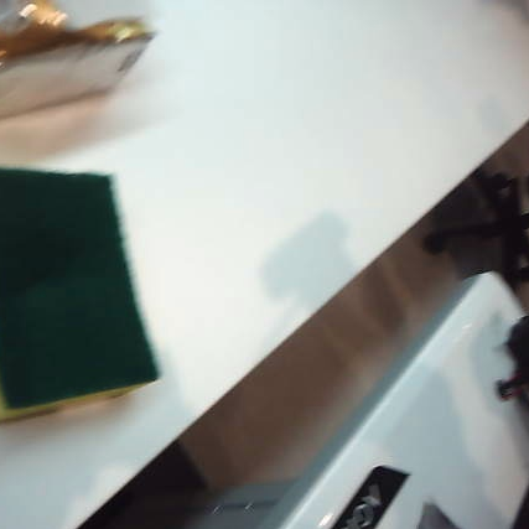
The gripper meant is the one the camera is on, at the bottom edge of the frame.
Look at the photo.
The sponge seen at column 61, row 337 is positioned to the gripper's left.
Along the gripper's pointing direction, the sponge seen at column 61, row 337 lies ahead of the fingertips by 0.133 m.
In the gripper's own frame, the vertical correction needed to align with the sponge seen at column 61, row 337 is 0.049 m down.
